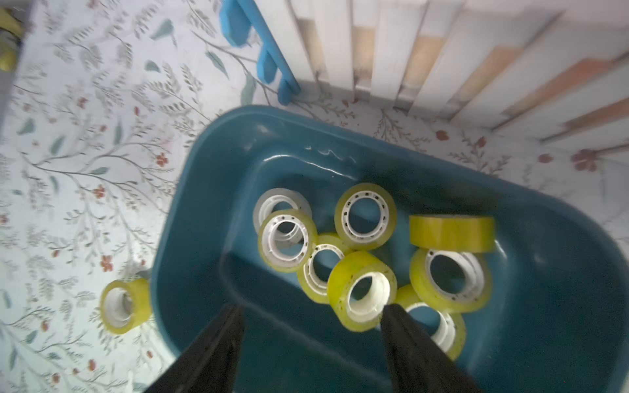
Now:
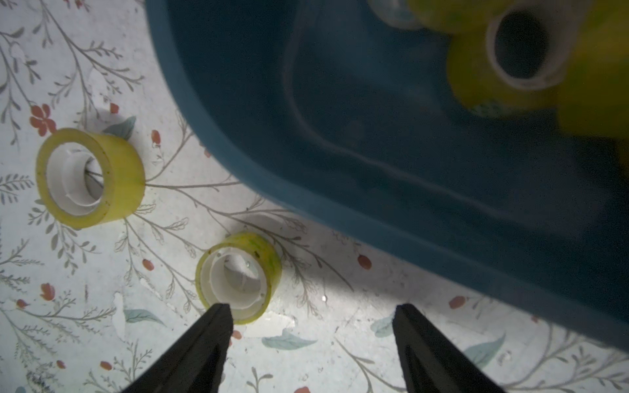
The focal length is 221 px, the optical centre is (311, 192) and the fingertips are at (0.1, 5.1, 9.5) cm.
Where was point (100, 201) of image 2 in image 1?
[130, 317]
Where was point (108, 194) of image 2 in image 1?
[134, 312]
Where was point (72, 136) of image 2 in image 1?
[120, 284]
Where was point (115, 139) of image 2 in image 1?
[141, 280]
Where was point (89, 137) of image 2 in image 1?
[128, 286]
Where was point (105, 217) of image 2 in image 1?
[132, 326]
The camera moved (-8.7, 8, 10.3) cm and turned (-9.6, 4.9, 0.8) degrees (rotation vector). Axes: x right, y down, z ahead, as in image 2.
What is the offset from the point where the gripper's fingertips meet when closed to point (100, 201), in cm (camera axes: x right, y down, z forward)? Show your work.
Same point in image 1: (130, 317)
Lens distortion: small, but non-square pixels can throw off triangulation
Estimated depth ≈ 11.6 cm
Right of the camera = (x - centre x) * depth / focal length = (100 - 311) * 11.6 / 221 = -11.1 cm
Down from the camera = (y - centre y) * depth / focal length = (201 - 192) * 11.6 / 221 = 0.5 cm
From the fingertips = (right, down, depth) - fingertips = (-11.1, 0.5, 11.6) - (0.1, 5.1, 9.5) = (-11.2, -4.6, 2.1) cm
Between the fingers? no
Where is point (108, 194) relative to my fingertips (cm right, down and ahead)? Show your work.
Same point in image 1: (134, 312)
Lens distortion: small, but non-square pixels can throw off triangulation
Estimated depth ≈ 11.5 cm
Right of the camera = (x - centre x) * depth / focal length = (108 - 311) * 11.5 / 221 = -10.6 cm
Down from the camera = (y - centre y) * depth / focal length = (194 - 192) * 11.5 / 221 = 0.1 cm
From the fingertips = (right, down, depth) - fingertips = (-10.6, 0.1, 11.5) - (0.1, 5.1, 9.5) = (-10.7, -5.0, 2.0) cm
Between the fingers? no
